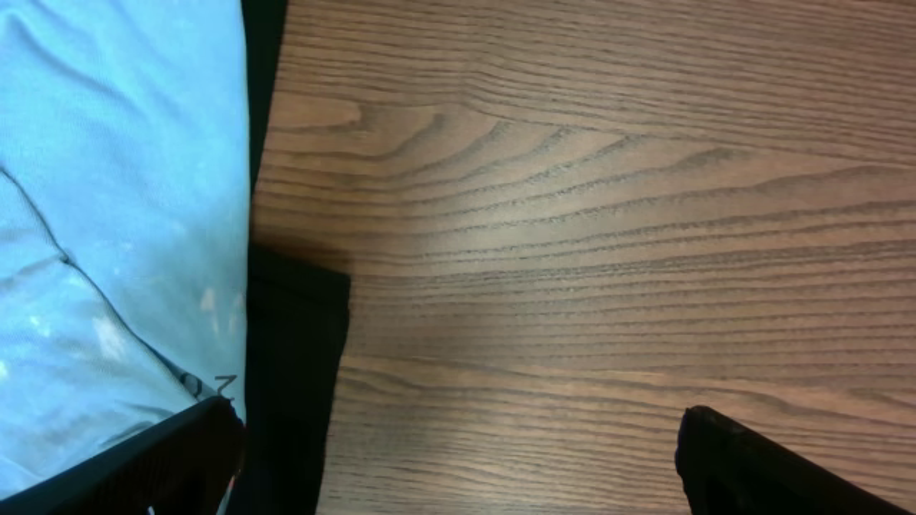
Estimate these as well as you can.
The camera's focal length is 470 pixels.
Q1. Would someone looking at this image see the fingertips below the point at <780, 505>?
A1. No.

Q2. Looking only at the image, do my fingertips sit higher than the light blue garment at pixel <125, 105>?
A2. No.

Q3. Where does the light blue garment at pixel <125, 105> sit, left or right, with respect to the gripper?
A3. Left, as far as I can tell.

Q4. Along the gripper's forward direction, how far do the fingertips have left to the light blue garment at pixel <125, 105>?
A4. Roughly 14.2 cm ahead of the tips.

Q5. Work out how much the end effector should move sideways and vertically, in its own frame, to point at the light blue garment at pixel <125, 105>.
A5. You'd move 14.8 cm left and 4.4 cm up.

